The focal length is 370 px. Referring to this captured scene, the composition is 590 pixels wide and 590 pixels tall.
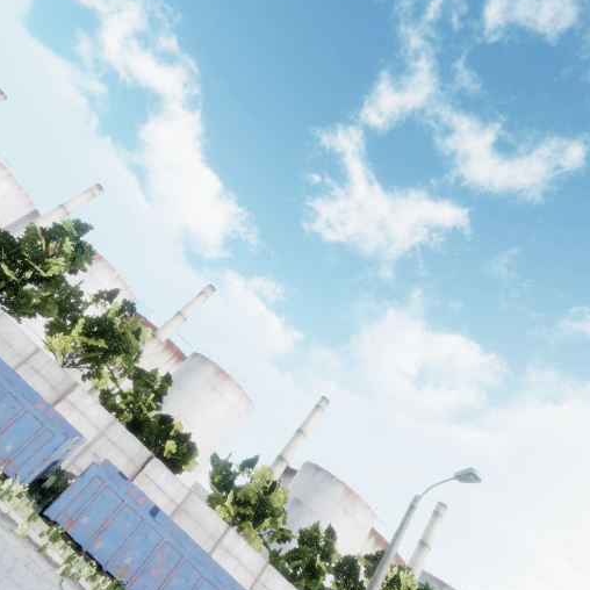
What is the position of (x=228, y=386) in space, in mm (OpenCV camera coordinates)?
(-9701, 13046, 52036)

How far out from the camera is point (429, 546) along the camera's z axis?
54.7 m

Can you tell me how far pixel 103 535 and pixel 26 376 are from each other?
11.0 m

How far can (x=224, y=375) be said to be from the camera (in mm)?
52360

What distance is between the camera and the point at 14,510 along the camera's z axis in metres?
11.3

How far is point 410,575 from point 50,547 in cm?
2361

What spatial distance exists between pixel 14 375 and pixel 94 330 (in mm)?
7151

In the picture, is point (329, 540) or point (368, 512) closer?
point (329, 540)

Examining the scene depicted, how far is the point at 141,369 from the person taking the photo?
25563mm

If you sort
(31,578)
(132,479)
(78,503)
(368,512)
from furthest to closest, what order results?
(368,512) → (132,479) → (78,503) → (31,578)

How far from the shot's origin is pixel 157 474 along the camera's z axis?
65.0 ft

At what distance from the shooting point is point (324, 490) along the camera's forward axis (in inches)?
2083

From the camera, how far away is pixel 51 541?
11602 mm

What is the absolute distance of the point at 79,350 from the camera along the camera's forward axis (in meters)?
24.7

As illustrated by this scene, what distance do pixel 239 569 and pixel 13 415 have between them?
14.4 metres

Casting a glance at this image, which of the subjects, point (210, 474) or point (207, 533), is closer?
point (207, 533)

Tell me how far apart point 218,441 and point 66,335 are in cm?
3317

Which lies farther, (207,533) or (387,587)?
(387,587)

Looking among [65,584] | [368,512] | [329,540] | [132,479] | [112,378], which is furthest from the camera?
[368,512]

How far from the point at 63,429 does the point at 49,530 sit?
20.0ft

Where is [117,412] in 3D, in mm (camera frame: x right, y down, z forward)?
(-12724, 8462, 25699)

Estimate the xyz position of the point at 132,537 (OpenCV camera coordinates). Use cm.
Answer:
(-591, 879, 1304)

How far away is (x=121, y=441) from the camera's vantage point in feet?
65.3
